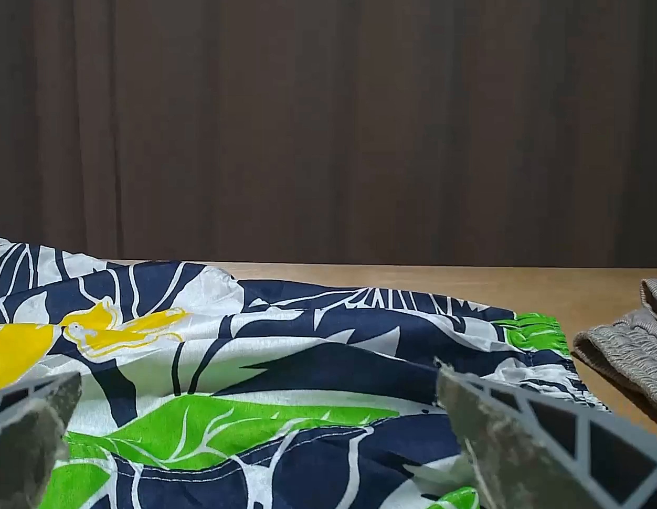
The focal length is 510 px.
Input: distance from camera to the spot at (399, 50)? Tell me briefly.
Output: The camera is separated from the spot at (399, 50) by 95.5 centimeters.
Input: Relative to the camera, is the spot at (623, 398) farther off than the spot at (569, 182)?
Output: No
Input: What's the z-distance of the spot at (494, 293) from the camera? Tell me briefly.
Output: Along the camera's viewing axis, the spot at (494, 293) is 46.0 centimeters out.
